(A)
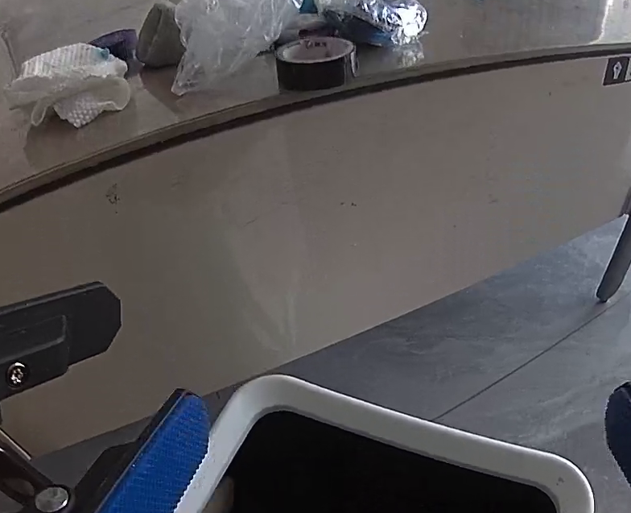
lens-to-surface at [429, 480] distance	251 millimetres
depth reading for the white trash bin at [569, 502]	198 millimetres
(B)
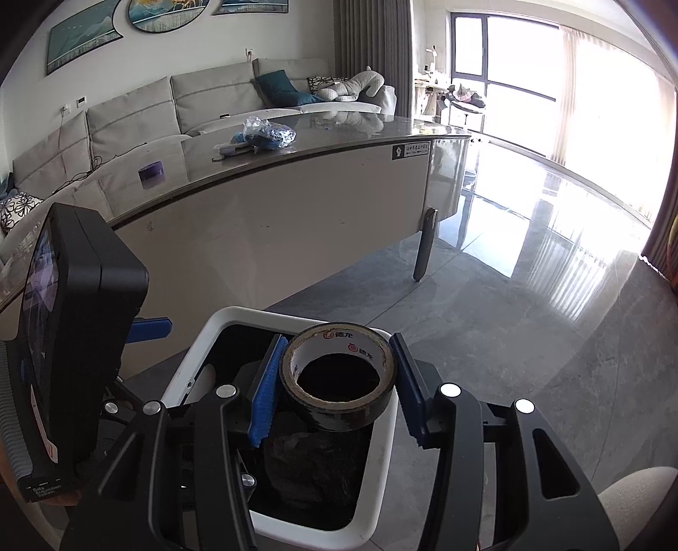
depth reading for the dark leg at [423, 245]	649 millimetres
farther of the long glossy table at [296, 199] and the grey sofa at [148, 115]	the grey sofa
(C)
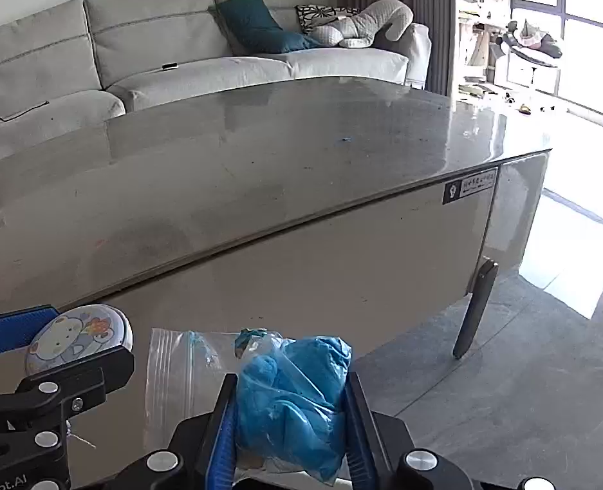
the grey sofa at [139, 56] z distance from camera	1725 millimetres
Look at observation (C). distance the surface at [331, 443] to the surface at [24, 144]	1469 millimetres
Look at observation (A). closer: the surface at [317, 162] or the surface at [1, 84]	the surface at [317, 162]
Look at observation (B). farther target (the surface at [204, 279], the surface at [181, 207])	the surface at [204, 279]
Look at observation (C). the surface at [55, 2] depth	1526 millimetres
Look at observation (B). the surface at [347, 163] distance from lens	374 millimetres
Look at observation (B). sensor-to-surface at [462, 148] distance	539 millimetres
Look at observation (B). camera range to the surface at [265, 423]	72 millimetres
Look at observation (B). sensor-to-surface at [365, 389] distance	120 millimetres
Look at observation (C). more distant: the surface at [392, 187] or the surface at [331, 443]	the surface at [392, 187]
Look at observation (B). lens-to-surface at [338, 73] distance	2203 millimetres
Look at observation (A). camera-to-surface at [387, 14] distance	293 millimetres
